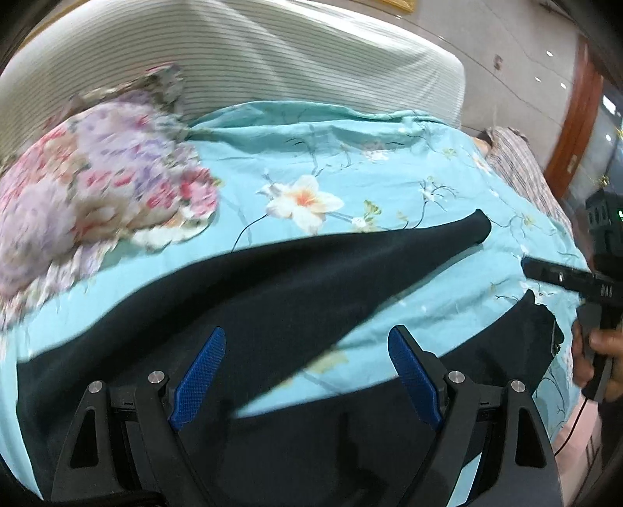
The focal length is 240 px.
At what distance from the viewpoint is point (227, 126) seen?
344 mm

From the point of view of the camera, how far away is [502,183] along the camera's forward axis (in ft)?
1.581

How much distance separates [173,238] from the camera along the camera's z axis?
25.4cm

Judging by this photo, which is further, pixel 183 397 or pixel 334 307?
pixel 334 307

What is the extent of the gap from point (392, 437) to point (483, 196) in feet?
1.563

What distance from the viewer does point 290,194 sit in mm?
334

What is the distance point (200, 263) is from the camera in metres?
0.197

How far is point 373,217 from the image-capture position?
319 millimetres

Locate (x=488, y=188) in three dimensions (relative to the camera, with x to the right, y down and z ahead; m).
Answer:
(0.428, -0.174, 0.424)

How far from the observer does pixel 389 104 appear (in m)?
0.479

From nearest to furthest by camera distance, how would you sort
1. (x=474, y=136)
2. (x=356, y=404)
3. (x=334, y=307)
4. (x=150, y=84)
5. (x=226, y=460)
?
(x=226, y=460), (x=356, y=404), (x=334, y=307), (x=150, y=84), (x=474, y=136)

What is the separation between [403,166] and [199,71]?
40.2 cm

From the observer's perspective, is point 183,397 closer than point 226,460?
Yes

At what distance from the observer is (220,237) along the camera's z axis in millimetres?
271

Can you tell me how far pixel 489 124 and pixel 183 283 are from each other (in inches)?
66.25

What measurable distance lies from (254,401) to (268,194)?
0.864 ft

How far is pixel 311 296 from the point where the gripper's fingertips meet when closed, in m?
0.088

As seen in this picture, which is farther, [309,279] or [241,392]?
[309,279]

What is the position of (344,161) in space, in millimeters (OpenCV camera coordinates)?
(69, -179, 399)

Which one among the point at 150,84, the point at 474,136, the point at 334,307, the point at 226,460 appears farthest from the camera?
the point at 474,136

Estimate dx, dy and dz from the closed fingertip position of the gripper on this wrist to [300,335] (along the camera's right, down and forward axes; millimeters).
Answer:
(-5, 27, 68)

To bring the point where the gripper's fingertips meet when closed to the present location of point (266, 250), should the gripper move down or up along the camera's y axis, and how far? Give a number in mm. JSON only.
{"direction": "up", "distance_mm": 46}

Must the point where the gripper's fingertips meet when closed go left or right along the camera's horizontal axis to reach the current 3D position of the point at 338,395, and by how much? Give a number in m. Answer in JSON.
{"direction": "right", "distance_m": 0.027}

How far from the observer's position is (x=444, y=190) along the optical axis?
1.205 feet

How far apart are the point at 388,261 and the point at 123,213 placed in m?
0.319

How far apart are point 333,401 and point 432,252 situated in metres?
0.192

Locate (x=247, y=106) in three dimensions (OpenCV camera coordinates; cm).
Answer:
(-10.3, -27.4, 34.8)
